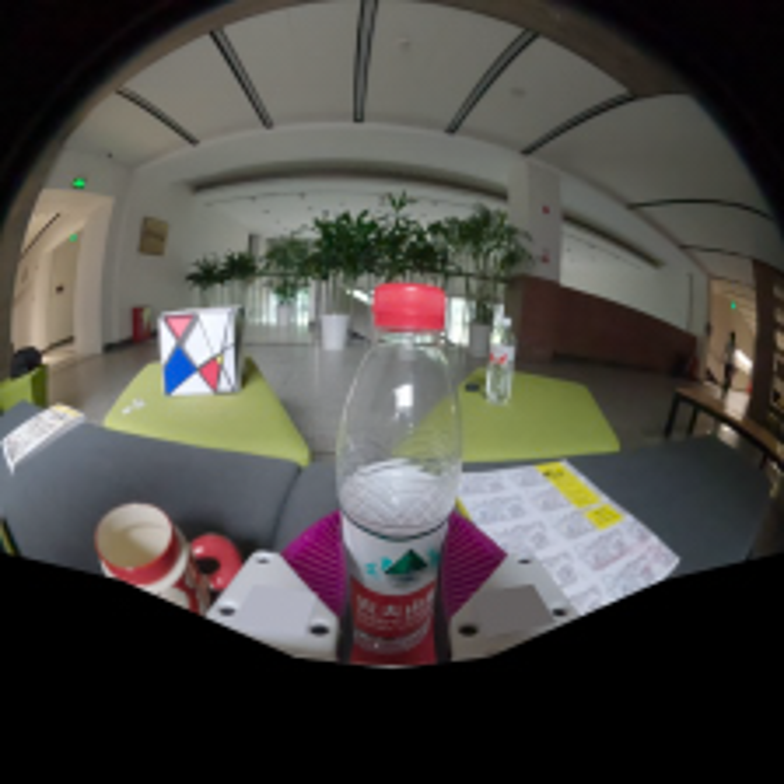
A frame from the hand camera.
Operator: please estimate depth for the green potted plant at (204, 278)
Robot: 5035 millimeters.
